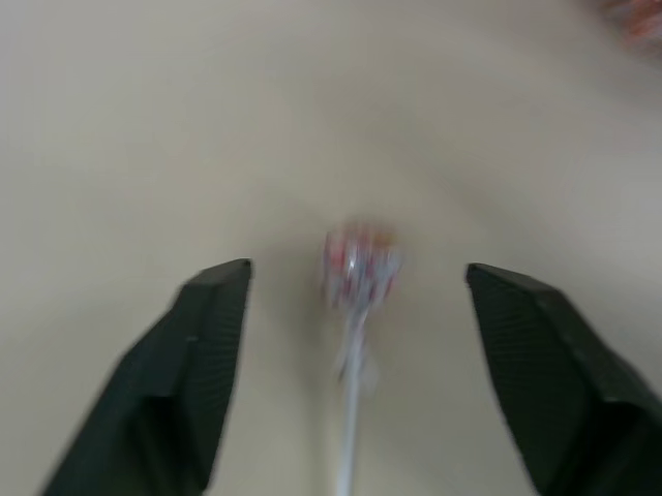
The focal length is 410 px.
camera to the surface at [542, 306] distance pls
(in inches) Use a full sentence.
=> The distance between the lens and the surface at [542, 306] is 2.9 inches.
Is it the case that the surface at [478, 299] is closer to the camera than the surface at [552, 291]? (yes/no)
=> No
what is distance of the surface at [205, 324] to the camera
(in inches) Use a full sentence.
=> The z-distance from the camera to the surface at [205, 324] is 2.7 inches.
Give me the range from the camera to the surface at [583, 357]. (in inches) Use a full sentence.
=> The image puts the surface at [583, 357] at a depth of 2.5 inches.
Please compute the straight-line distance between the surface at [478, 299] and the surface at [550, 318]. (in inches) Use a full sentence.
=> The surface at [550, 318] lies at a distance from the surface at [478, 299] of about 1.1 inches.
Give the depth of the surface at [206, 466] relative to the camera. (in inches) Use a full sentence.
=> The range from the camera to the surface at [206, 466] is 2.7 inches.
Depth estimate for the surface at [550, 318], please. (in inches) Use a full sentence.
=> The surface at [550, 318] appears at a camera distance of 2.7 inches.
